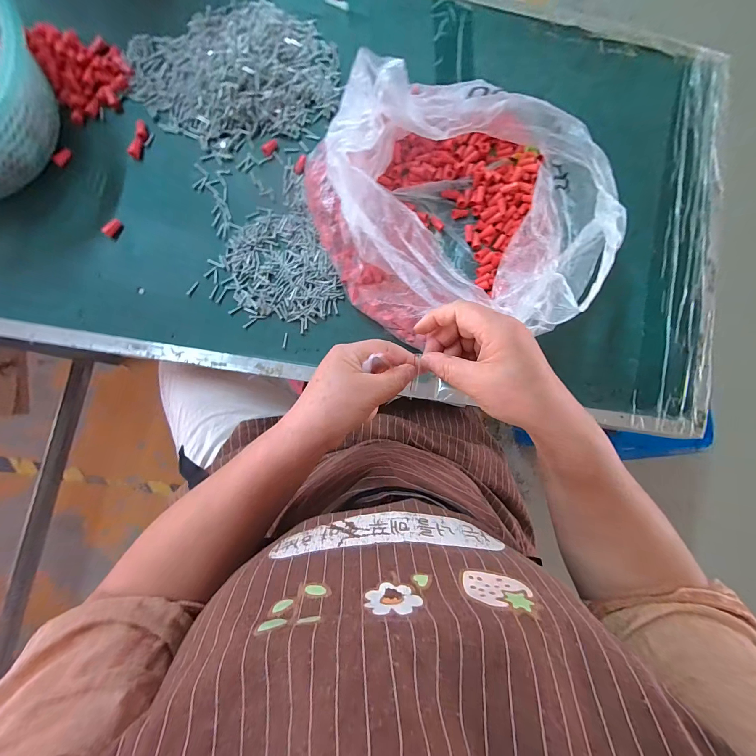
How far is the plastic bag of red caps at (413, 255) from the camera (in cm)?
40.6
